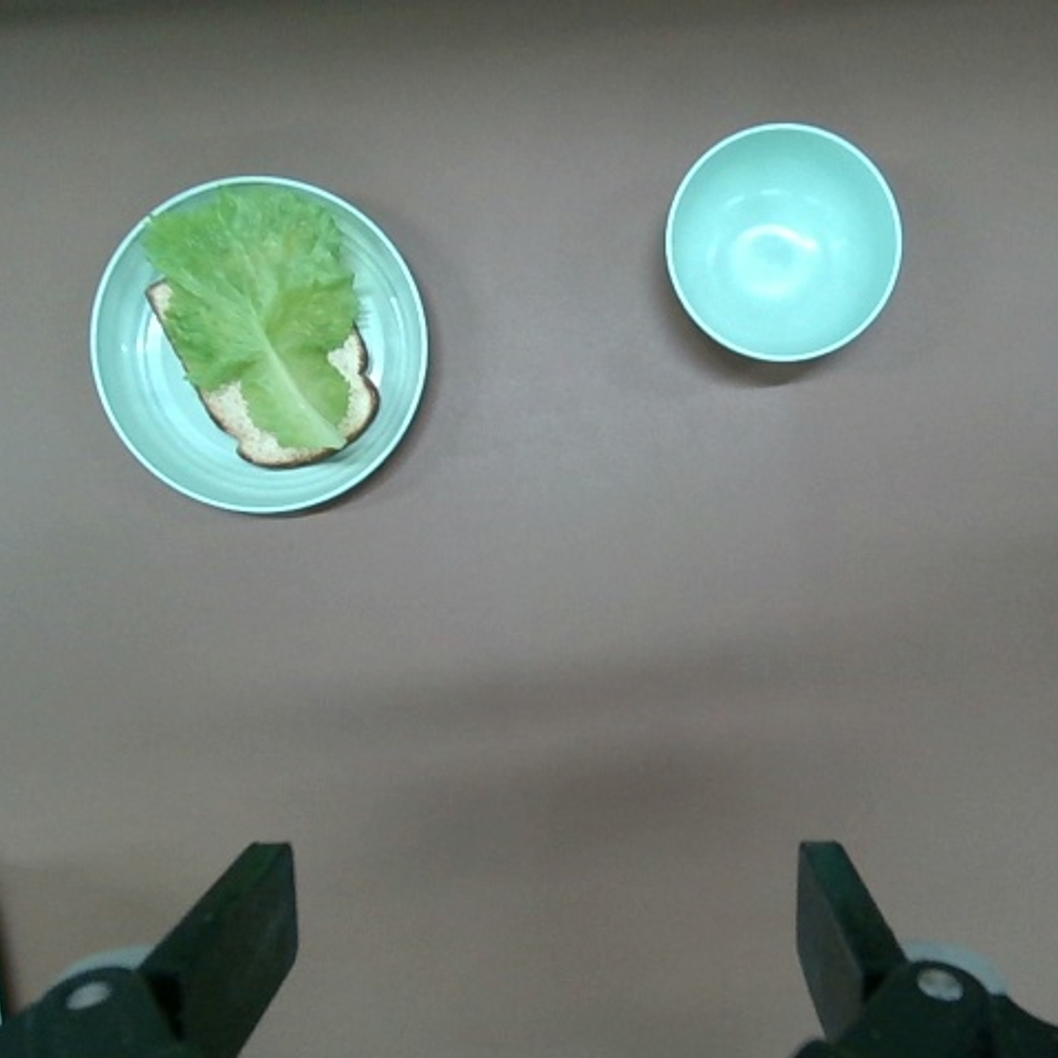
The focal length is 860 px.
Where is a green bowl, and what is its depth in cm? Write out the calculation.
Pixel: (783, 241)
Edge pixels: (783, 124), (783, 360)
Size in pixels = 360 − 124 = 236 px
Actual size ≈ 13.2 cm
Depth = focal length × actual size ÷ size in pixels = 860 × 13.2 ÷ 236 = 48.1 cm
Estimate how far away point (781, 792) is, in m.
0.55
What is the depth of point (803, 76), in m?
0.53
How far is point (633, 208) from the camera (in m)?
0.53
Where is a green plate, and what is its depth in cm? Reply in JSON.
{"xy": [157, 413], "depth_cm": 51.8}
